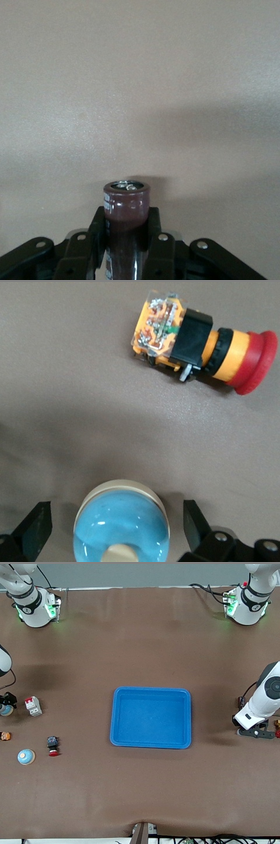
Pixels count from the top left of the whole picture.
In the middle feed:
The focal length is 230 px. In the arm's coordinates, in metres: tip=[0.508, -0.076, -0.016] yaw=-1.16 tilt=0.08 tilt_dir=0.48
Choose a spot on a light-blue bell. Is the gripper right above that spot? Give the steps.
Light-blue bell: at (122, 530)
Where the gripper would land: (117, 504)
Error right in the picture ~ 0.005 m
Error up in the picture ~ 0.002 m
Picture right, in the arm's axes = (cos(yaw), sin(yaw)) = (cos(-1.16), sin(-1.16)) = (0.399, -0.917)
Picture up, in the arm's axes = (-sin(yaw), cos(yaw)) = (0.917, 0.399)
Move = error right * picture right + error up * picture up = 0.005 * (0.399, -0.917) + 0.002 * (0.917, 0.399) = (0.004, -0.004) m
Goal = tip + move = (0.508, -0.076) + (0.004, -0.004) = (0.512, -0.080) m
Length of the move = sqrt(0.004**2 + (-0.004)**2) = 0.006 m
Lined up (within 0.02 m)? 0.006 < 0.02, so yes
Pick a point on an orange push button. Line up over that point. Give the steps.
Orange push button: at (206, 343)
Where the gripper would land: (117, 504)
Error right in the picture ~ 0.054 m
Error up in the picture ~ 0.105 m
Picture right, in the arm's axes = (cos(yaw), sin(yaw)) = (cos(-1.16), sin(-1.16)) = (0.399, -0.917)
Picture up, in the arm's axes = (-sin(yaw), cos(yaw)) = (0.917, 0.399)
Move = error right * picture right + error up * picture up = 0.054 * (0.399, -0.917) + 0.105 * (0.917, 0.399) = (0.118, -0.008) m
Goal = tip + move = (0.508, -0.076) + (0.118, -0.008) = (0.626, -0.084) m
Length of the move = sqrt(0.118**2 + (-0.008)**2) = 0.118 m
Lined up to begin with (within 0.02 m)? 0.118 >= 0.02, so no
